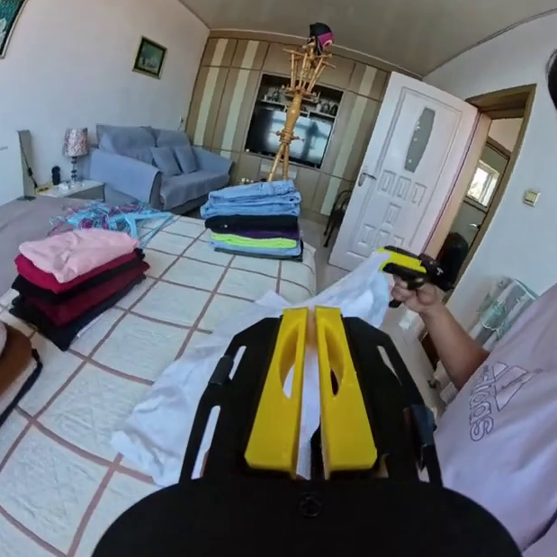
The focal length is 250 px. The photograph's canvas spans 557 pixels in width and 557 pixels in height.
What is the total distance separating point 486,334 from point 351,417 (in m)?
1.501

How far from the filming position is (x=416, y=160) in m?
2.216

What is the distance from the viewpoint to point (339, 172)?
4.017 m

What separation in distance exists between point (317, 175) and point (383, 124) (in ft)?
6.500

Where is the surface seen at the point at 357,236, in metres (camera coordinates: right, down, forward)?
(0.870, -0.484, 2.711)

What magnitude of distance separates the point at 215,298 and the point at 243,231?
1.294ft

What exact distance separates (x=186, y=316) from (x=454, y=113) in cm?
293.6

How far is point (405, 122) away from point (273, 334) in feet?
9.333

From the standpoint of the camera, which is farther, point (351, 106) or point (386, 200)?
point (351, 106)

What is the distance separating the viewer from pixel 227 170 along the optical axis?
3.853 meters

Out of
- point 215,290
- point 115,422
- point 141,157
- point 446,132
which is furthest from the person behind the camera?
point 141,157

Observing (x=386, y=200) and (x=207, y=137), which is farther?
(x=207, y=137)

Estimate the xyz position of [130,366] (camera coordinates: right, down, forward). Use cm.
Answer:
(-33.4, 18.5, 48.9)

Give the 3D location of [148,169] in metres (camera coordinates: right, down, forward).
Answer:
(-1.155, -0.983, 1.996)

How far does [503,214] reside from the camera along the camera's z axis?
4.178 ft

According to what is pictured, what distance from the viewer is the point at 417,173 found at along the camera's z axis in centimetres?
226.2

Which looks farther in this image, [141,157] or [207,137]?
[207,137]

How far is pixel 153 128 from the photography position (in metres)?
2.898

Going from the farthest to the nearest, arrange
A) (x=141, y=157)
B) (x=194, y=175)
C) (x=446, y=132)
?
(x=194, y=175)
(x=141, y=157)
(x=446, y=132)

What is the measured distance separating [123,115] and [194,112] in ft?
5.698

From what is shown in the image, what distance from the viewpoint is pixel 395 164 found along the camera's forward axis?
2.299 meters

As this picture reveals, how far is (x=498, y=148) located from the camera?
2.516 metres

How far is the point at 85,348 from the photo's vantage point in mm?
496
